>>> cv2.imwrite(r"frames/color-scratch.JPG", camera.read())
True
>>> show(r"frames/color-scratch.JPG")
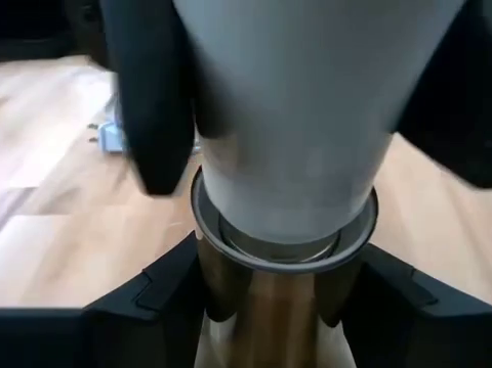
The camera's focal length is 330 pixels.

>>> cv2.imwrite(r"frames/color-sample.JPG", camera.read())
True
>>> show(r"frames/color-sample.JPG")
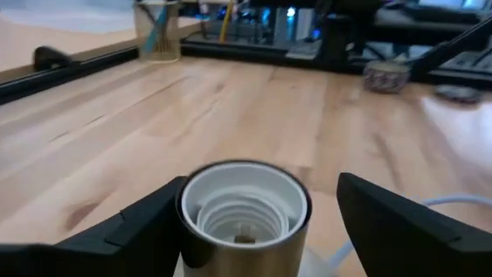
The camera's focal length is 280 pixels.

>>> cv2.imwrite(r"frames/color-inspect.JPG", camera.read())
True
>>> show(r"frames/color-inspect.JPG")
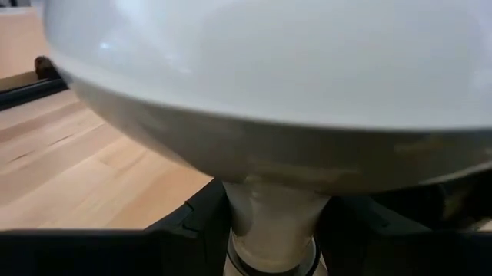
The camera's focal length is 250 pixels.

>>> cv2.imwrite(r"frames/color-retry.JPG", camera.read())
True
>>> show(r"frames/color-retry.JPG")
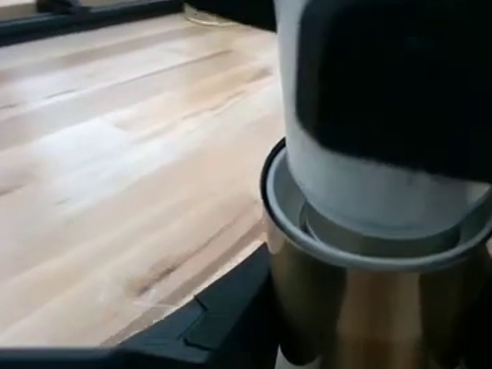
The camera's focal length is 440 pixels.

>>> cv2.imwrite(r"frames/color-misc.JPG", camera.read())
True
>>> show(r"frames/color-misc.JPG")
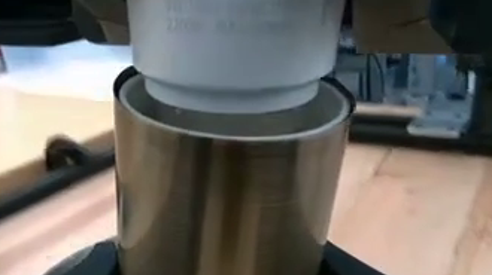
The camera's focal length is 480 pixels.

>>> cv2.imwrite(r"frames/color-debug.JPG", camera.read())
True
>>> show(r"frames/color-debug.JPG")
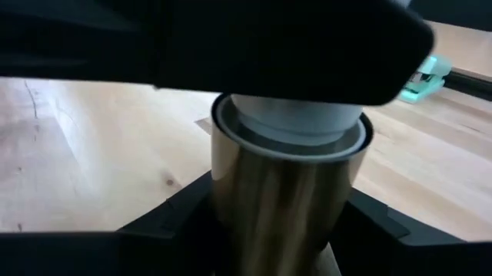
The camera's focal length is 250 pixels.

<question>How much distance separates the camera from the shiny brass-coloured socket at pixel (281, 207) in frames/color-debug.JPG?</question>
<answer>approx. 6.2 centimetres</answer>
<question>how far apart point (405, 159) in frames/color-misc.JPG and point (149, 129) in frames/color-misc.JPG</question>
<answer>approx. 51.1 centimetres</answer>
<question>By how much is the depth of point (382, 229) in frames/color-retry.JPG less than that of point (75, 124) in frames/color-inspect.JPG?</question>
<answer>27.7 centimetres</answer>
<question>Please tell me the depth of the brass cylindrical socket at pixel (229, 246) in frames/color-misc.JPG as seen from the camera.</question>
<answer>approx. 7.4 centimetres</answer>
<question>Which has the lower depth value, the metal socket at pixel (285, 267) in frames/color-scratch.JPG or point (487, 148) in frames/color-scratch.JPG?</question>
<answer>point (487, 148) in frames/color-scratch.JPG</answer>
